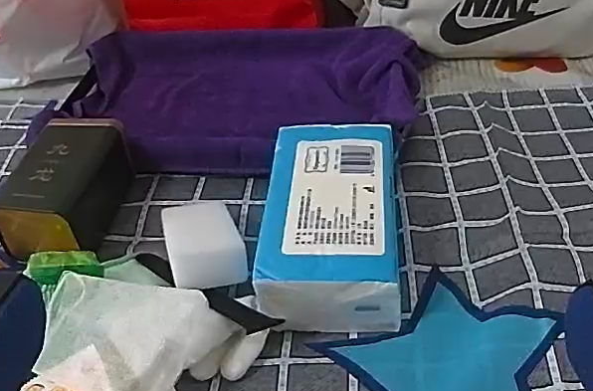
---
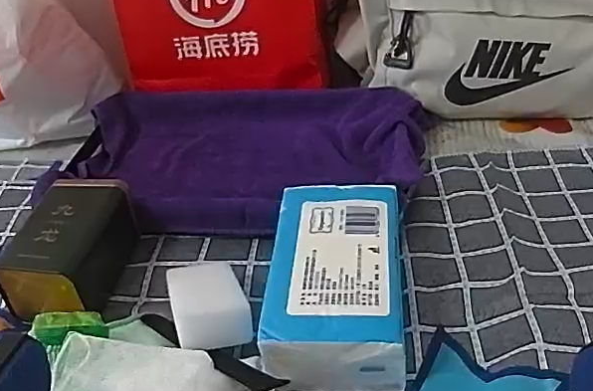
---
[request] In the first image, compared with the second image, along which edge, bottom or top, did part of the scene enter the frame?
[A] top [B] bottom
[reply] B
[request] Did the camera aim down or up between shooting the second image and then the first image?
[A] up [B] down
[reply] B
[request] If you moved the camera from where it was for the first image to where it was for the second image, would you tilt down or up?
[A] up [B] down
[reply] A
